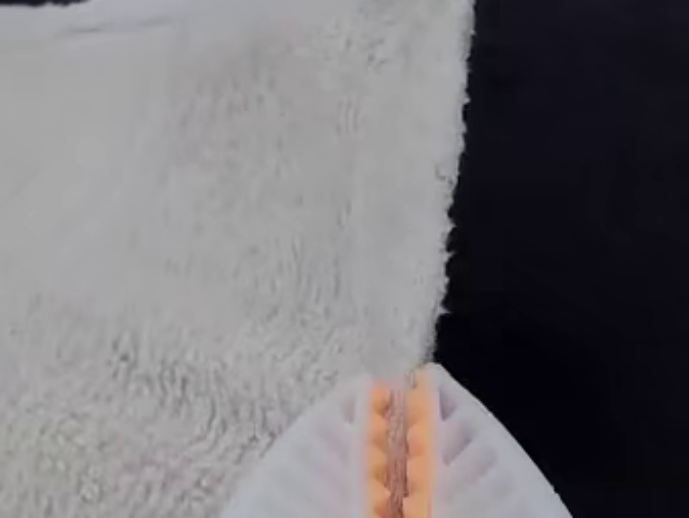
How far does the camera sit from the spot at pixel <589, 70> (cm)? Tell me briefly.
Answer:
About 21.0 centimeters from the camera.
How far does the camera sit from the spot at pixel <133, 248> (cm)? Tell me briefly.
Answer:
About 21.3 centimeters from the camera.
How far does the camera sit from the spot at pixel <653, 473> (cm)? Tell me briefly.
Answer:
About 18.0 centimeters from the camera.
